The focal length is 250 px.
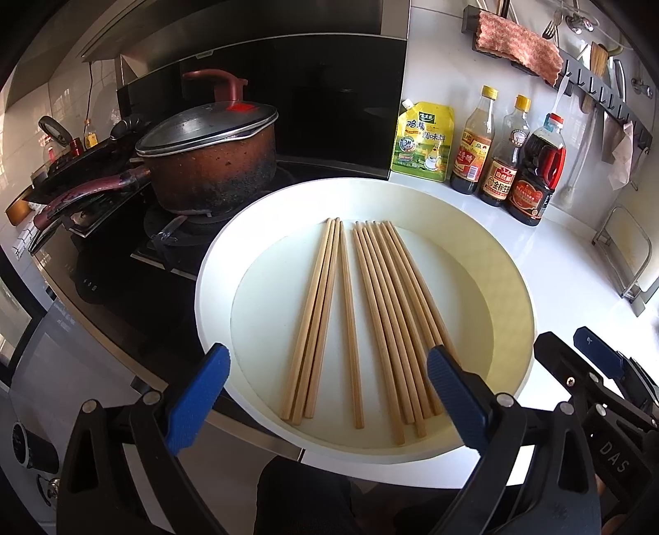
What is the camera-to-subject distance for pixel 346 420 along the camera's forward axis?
160 millimetres

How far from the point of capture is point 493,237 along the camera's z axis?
22.8 cm

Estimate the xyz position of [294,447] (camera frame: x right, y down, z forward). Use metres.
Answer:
(-0.027, 0.134, 0.162)

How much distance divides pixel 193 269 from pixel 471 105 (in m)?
0.600

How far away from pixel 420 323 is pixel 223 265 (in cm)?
18.6

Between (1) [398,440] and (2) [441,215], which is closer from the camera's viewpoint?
(1) [398,440]

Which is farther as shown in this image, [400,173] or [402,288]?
[400,173]

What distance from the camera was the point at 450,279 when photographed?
0.260 meters

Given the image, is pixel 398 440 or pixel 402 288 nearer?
pixel 398 440

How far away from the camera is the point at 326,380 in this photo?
0.597 feet

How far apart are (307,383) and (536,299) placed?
13.39 inches

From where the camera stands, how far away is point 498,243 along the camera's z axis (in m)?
0.223

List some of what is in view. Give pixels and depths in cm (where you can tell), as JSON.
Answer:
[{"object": "wire rack", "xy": [630, 255]}, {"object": "lidded brown pot", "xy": [210, 165], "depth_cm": 22.6}, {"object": "shallow round white basin", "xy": [214, 264], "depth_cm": 19.5}, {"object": "cloth", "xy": [519, 45]}, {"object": "yellow seasoning pouch", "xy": [424, 144], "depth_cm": 46.0}]

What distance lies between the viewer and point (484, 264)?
244 mm

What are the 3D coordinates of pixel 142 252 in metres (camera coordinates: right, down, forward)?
(-0.281, -0.035, 0.305)

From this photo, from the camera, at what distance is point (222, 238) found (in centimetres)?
20.7

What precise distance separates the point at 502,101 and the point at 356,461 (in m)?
0.634

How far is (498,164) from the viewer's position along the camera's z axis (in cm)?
39.0
